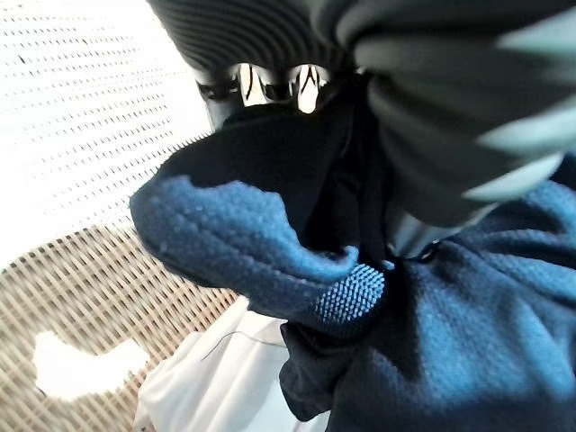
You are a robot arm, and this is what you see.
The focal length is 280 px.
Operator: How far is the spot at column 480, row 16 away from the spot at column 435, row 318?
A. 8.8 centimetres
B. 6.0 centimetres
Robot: B. 6.0 centimetres
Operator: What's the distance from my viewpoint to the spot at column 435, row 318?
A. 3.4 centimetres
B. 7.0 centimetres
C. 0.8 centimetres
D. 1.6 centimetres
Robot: B. 7.0 centimetres
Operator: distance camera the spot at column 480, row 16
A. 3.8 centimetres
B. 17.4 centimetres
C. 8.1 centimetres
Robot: A. 3.8 centimetres
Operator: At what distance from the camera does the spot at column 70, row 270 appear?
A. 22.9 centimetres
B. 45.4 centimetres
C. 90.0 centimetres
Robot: A. 22.9 centimetres
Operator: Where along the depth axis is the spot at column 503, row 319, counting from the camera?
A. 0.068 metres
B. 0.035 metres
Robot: A. 0.068 metres
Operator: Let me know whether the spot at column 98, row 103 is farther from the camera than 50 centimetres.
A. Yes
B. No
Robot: B. No
